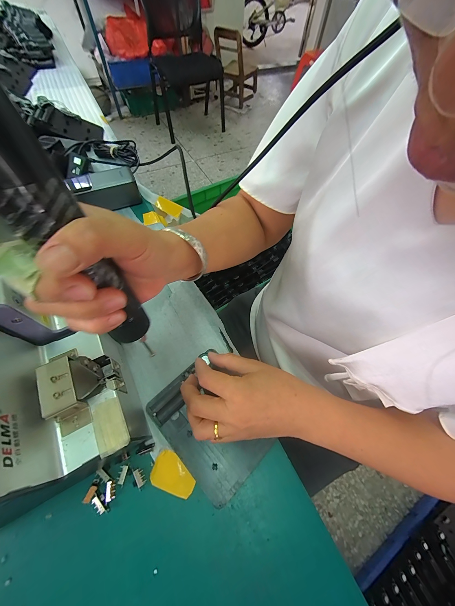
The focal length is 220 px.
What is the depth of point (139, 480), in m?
0.23
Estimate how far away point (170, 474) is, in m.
0.24
